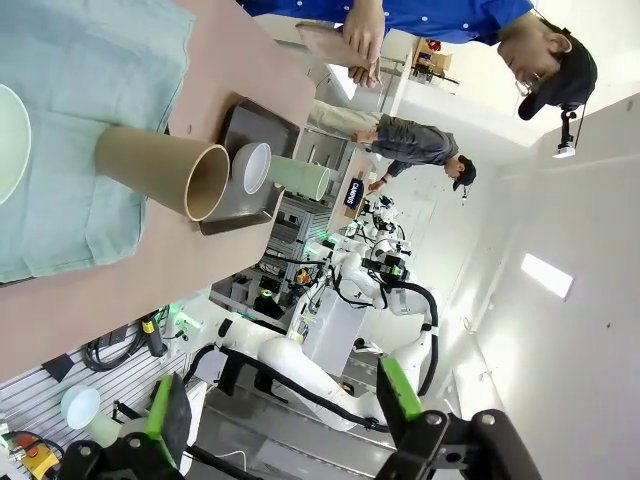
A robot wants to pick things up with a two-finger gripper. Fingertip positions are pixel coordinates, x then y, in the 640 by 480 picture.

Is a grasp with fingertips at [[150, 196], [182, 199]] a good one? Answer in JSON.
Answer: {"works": true}

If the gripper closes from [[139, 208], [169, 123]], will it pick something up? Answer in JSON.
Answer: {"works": false, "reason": "misses"}

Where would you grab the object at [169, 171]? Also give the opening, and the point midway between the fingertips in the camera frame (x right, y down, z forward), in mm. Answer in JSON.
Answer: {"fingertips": [[160, 211], [188, 132]], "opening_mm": 90, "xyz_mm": [-148, -81, 364]}

